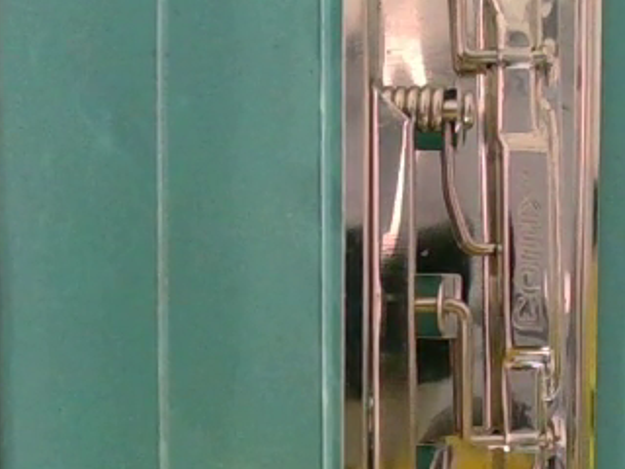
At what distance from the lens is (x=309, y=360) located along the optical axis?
9.4cm

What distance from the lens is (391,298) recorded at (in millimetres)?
91

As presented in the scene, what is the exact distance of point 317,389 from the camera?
94mm

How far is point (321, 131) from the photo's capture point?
0.097 m

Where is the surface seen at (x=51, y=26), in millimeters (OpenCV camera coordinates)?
(-31, -25, 100)

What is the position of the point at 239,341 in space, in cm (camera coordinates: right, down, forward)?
(-0.9, 1.3, 9.4)

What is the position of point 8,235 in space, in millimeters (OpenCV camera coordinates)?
(-36, 0, 96)

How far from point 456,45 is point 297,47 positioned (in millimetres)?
20

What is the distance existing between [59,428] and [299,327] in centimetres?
3.1

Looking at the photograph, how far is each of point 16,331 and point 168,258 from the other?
0.065 ft

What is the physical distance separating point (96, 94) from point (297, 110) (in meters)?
0.024

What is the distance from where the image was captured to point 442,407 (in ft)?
0.300

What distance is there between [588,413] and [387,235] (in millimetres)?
34

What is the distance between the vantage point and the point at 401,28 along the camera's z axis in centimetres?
9.7

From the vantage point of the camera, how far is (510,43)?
97 millimetres

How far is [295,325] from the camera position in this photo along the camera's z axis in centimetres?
9.4

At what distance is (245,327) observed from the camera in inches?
3.71
